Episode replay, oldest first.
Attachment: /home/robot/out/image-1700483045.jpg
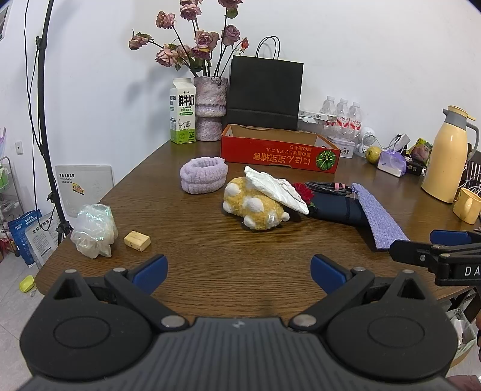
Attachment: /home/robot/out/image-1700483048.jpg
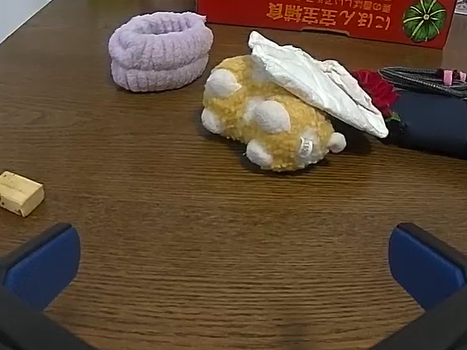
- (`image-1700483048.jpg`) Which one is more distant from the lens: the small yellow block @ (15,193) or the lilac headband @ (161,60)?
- The lilac headband, I'd say.
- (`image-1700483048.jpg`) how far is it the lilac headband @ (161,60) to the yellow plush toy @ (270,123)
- Somewhere around 0.132 m.
